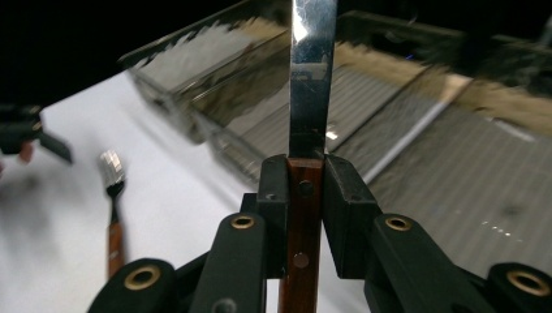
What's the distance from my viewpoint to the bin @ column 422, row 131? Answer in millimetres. 212 mm
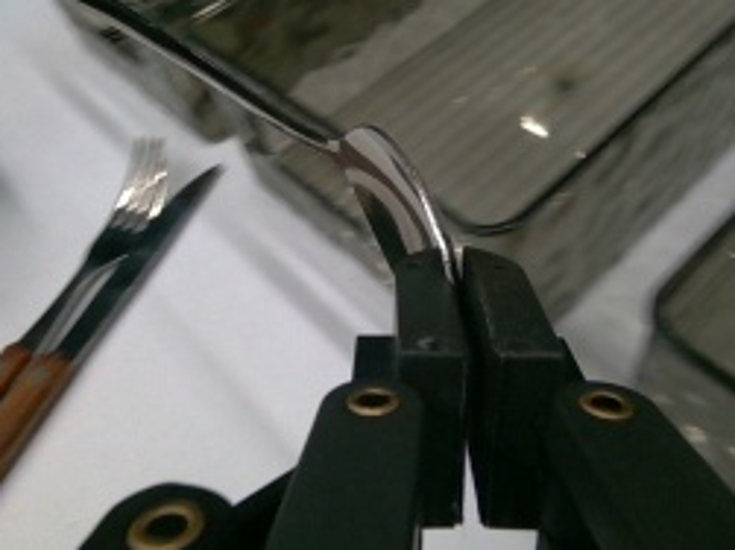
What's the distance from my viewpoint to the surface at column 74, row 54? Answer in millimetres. 384 mm
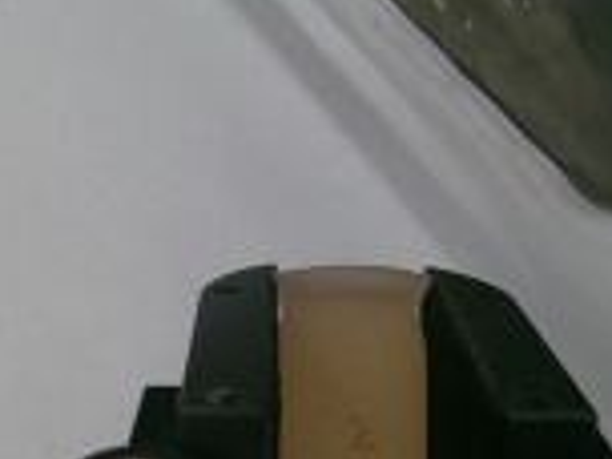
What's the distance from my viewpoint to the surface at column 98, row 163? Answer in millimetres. 181 mm
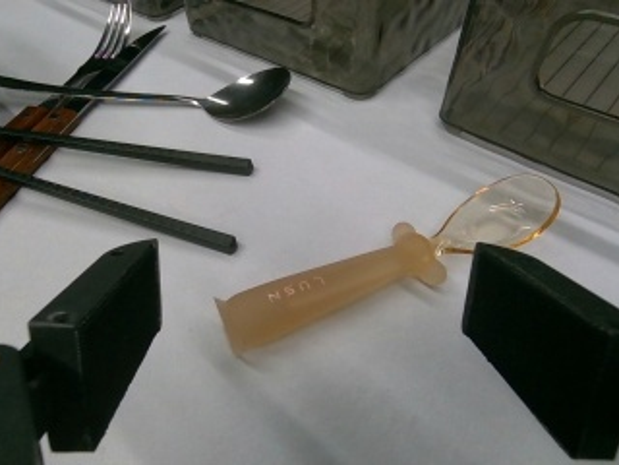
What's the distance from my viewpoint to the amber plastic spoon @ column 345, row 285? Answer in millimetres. 142 mm
